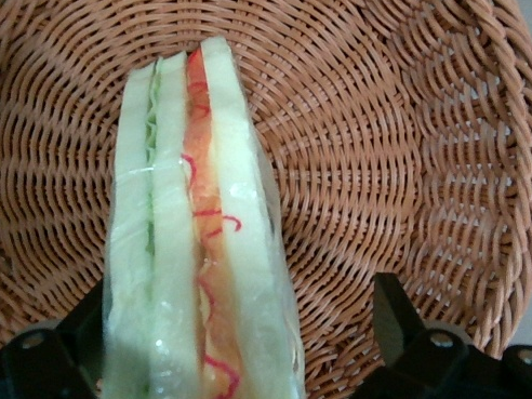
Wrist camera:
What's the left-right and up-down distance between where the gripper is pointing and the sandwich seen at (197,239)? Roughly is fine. Left by 1 cm and up by 3 cm
